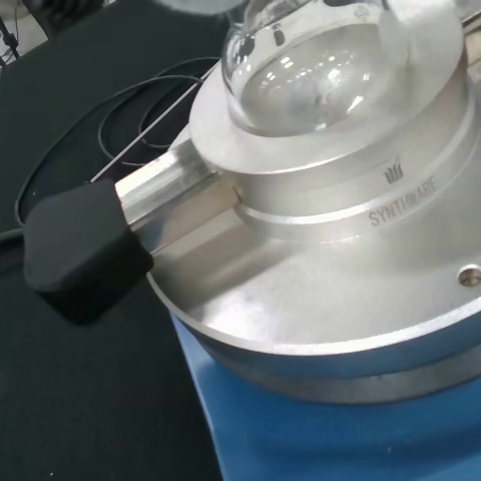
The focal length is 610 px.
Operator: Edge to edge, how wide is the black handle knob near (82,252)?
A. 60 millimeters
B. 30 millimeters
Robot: B. 30 millimeters
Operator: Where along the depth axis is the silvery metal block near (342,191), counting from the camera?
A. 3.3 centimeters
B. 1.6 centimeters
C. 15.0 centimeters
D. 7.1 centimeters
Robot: C. 15.0 centimeters
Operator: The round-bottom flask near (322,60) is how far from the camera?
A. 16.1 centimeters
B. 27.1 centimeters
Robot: A. 16.1 centimeters
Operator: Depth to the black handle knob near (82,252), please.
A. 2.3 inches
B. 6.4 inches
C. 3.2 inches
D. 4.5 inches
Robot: B. 6.4 inches
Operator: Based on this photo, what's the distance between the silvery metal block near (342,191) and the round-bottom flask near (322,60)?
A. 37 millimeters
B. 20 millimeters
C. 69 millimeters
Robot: A. 37 millimeters
